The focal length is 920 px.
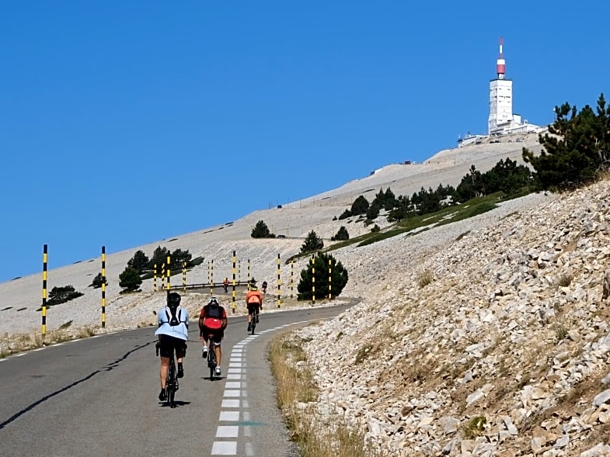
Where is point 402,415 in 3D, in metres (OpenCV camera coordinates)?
(1.38, 2.65, 13.03)

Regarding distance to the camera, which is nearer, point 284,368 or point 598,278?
point 598,278

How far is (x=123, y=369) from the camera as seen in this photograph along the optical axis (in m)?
20.1

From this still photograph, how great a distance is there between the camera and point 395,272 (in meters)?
69.7

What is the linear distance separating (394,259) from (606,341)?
2550 inches

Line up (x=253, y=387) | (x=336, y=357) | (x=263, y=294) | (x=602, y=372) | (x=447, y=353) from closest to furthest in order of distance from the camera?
(x=602, y=372) < (x=447, y=353) < (x=253, y=387) < (x=336, y=357) < (x=263, y=294)

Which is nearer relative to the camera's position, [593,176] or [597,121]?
[593,176]

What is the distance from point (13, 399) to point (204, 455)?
5649 mm

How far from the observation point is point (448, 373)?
44.2ft

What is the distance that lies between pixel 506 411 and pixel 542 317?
2.96 meters

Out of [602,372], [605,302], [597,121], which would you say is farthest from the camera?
[597,121]

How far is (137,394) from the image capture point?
1581 cm

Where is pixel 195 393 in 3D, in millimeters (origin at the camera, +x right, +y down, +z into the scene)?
(-1922, 2903, 16109)

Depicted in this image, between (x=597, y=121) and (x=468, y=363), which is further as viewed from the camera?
(x=597, y=121)

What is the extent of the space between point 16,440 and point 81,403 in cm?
349

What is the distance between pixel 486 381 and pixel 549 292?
267cm

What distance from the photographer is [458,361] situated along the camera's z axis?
13.6 metres

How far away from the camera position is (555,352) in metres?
11.2

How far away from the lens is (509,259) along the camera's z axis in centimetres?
1784

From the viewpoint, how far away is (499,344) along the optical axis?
13160 mm

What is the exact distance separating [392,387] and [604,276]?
4088 mm

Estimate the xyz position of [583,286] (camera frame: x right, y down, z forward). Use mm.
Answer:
(3992, 837, 13224)

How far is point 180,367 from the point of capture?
15.2m
